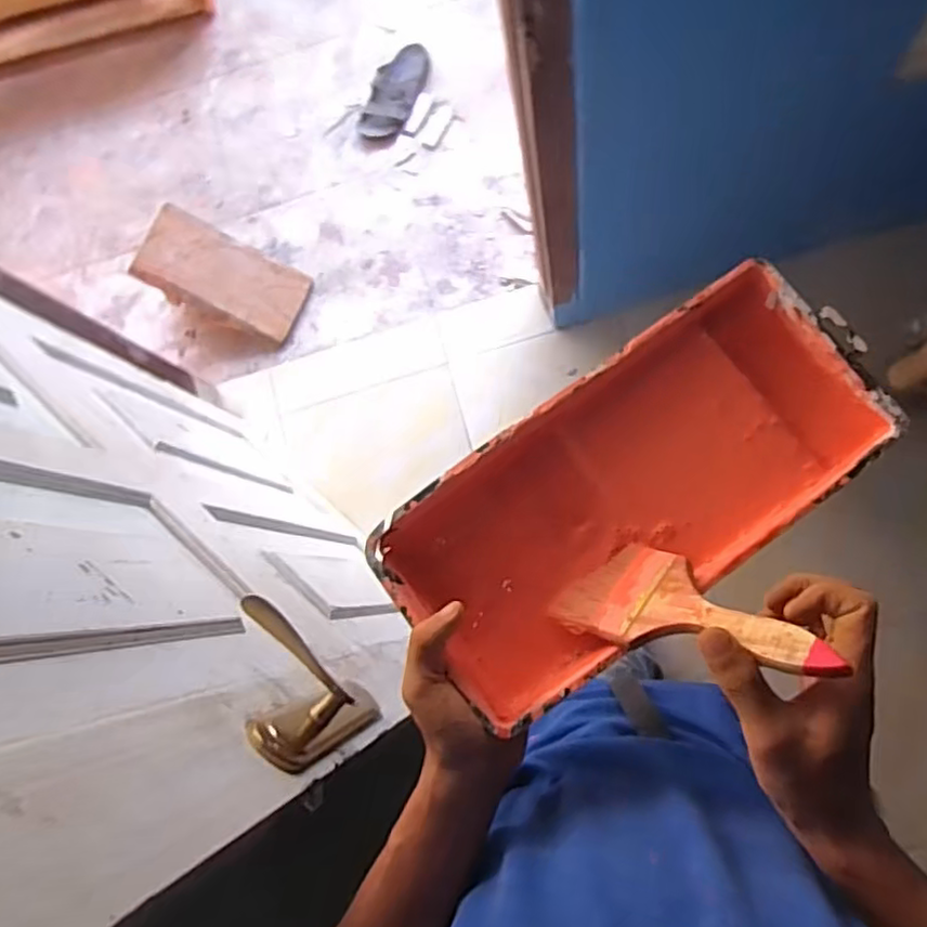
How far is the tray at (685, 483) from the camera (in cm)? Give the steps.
Edge pixels: (413, 623), (832, 309)
Physical size across the view ≈ 34.8 cm
Apparent size = √((832 - 413)² + (623 - 309)²) = 524 px
Focal length ≈ 710 px
Depth = focal length · physical size / apparent size = 710 · 34.8 / 524 = 47.2 cm
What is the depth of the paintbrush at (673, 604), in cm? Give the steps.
Edge pixels: (550, 613), (847, 662)
Physical size across the view ≈ 17.9 cm
Apparent size = √((847 - 550)² + (662 - 613)²) = 301 px
Depth = focal length · physical size / apparent size = 710 · 17.9 / 301 = 42.2 cm
